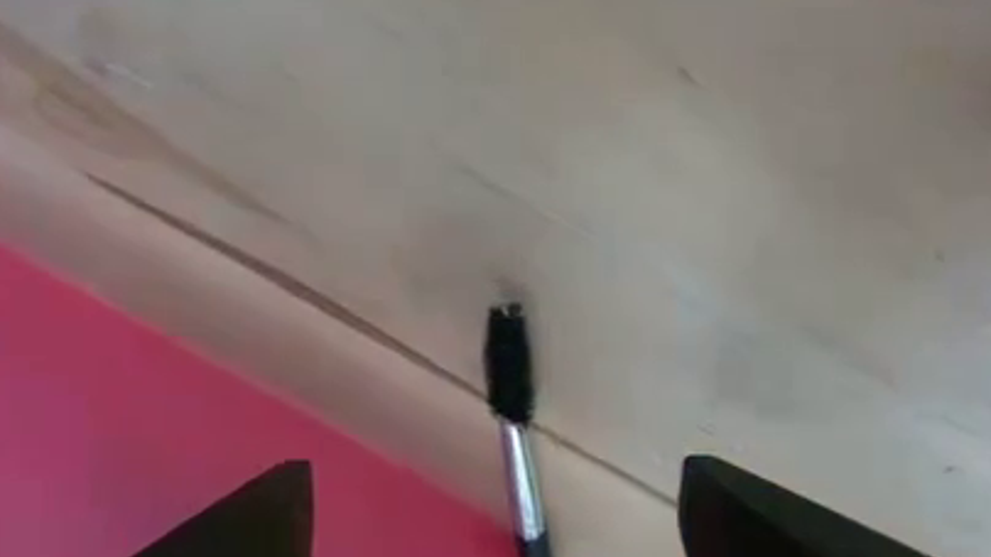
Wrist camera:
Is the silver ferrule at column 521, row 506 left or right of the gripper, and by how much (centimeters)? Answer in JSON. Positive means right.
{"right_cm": 0.6}
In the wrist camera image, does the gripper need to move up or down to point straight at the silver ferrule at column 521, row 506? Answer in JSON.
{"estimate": "down"}
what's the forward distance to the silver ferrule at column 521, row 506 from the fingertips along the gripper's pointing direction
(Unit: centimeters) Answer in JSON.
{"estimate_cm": 4.0}
